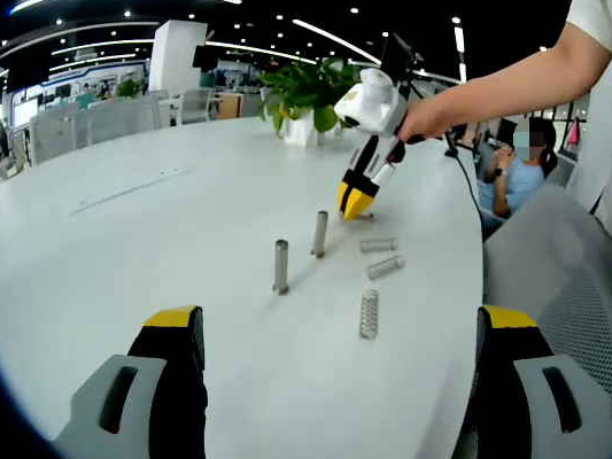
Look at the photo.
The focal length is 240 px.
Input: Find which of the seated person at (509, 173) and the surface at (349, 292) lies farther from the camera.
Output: The seated person at (509, 173).
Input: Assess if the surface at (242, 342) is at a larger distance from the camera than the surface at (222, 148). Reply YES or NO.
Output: NO.
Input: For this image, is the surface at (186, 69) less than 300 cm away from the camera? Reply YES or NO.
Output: NO.
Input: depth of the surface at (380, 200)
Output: Approx. 45.8 cm.
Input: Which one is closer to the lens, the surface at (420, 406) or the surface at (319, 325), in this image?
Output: The surface at (420, 406).
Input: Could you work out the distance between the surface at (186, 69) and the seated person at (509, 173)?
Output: Approx. 616.9 cm.
